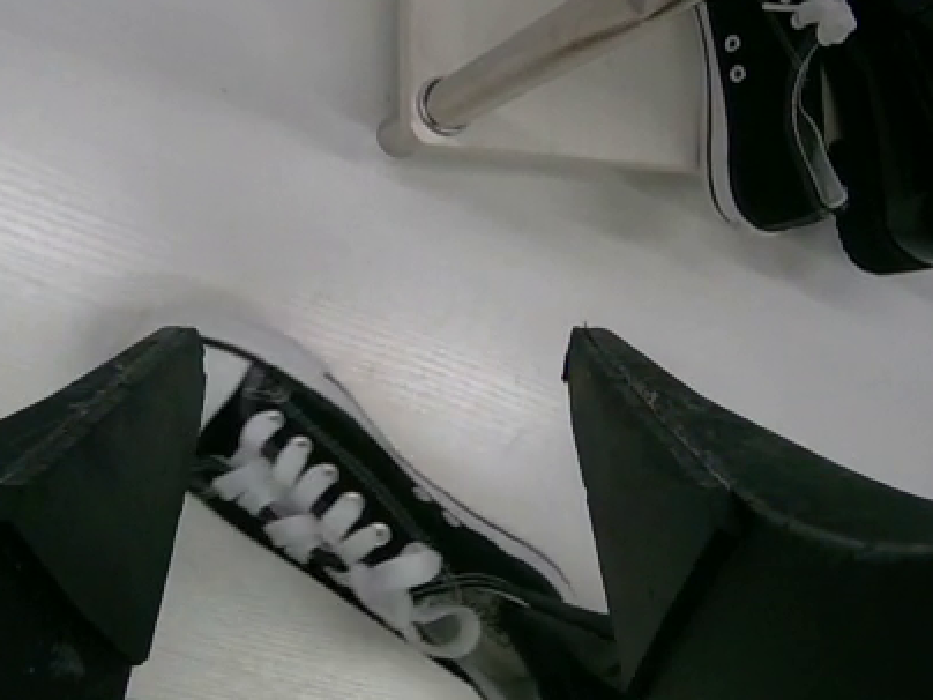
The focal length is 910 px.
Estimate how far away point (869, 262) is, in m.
0.559
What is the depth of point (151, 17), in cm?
46.8
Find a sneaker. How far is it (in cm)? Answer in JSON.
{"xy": [299, 470], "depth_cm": 37.7}
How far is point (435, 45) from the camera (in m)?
0.460
